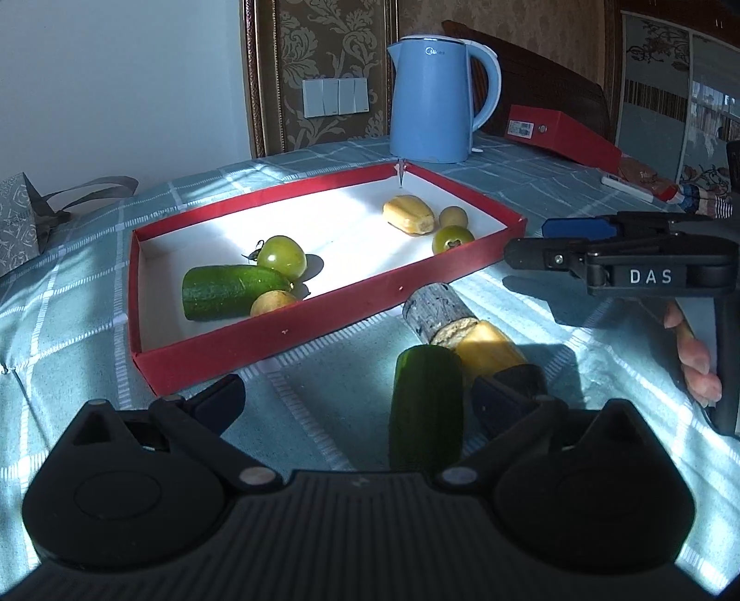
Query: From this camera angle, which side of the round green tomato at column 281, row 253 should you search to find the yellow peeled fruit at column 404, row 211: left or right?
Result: Right.
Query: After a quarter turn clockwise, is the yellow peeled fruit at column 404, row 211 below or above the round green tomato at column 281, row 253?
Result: Below.
